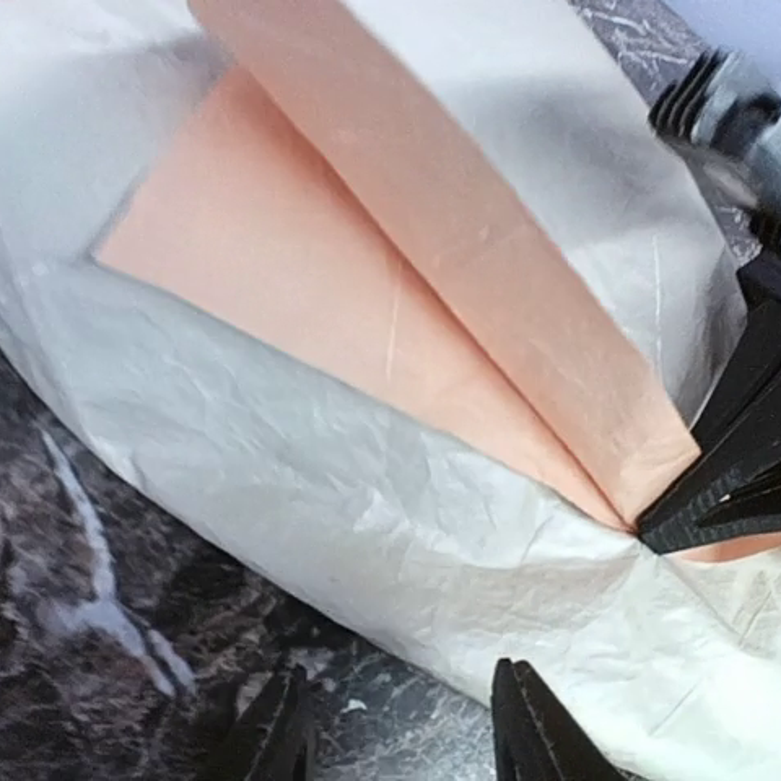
Fingertips to the paper at pixel (425,545): how far? No need to be exact. Reply in plain English.
Answer: roughly 5 cm
